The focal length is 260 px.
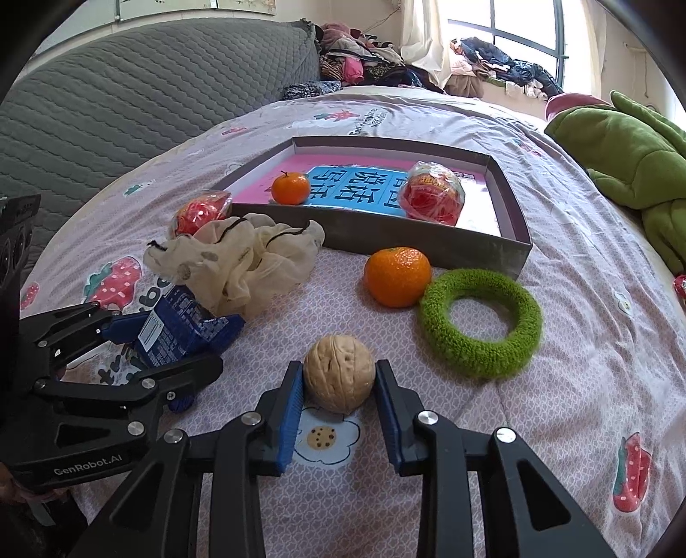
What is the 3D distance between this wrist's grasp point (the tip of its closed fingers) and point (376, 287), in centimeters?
5.0

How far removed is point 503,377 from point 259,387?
0.127 metres

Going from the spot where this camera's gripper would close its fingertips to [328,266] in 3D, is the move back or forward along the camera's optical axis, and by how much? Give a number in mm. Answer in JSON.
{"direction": "forward", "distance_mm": 51}

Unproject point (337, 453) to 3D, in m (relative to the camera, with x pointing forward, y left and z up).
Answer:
(0.101, 0.001, -0.068)

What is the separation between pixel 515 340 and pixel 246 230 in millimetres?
151

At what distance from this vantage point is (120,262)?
0.206 meters

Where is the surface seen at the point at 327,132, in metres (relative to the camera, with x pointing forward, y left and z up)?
(0.429, 0.026, 0.316)

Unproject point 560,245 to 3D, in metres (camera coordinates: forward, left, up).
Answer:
(0.190, -0.218, 0.053)

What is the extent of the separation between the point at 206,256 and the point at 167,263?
0.025m

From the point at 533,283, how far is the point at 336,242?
0.511 ft

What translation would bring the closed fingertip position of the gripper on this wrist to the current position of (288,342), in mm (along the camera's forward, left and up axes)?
(9, 29, 12)

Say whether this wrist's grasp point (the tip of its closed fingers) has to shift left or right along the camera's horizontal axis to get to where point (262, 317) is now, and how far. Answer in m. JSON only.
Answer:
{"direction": "left", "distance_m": 0.047}

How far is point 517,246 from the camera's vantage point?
0.142m

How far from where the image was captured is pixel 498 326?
13.7 centimetres

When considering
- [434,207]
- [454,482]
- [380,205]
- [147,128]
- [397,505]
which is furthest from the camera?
[147,128]

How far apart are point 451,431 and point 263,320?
0.117m

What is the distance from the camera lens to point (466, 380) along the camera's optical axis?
117 mm

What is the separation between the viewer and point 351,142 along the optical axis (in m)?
0.332

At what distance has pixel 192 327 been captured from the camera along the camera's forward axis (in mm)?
114

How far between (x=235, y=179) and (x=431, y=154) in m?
0.257

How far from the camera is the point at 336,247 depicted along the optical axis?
0.643 feet

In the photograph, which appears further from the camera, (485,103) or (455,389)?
(485,103)

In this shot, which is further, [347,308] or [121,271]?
[121,271]

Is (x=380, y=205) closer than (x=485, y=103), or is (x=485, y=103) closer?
(x=380, y=205)

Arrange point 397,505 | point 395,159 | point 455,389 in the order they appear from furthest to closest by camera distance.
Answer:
1. point 395,159
2. point 455,389
3. point 397,505

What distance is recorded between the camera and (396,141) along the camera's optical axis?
0.312m

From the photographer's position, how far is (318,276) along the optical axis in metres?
0.173
